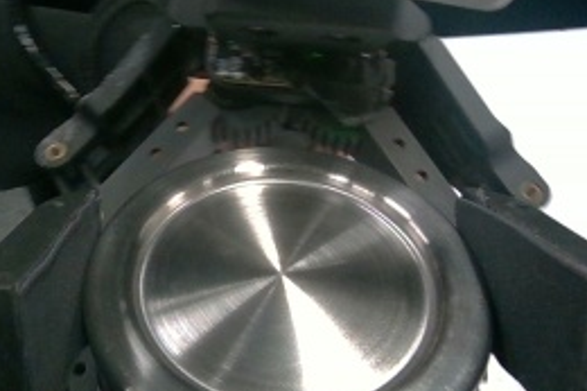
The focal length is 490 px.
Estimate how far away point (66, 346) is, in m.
0.079
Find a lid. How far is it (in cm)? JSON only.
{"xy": [281, 292], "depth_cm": 7.9}
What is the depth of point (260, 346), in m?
0.075
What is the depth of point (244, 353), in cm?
7.4
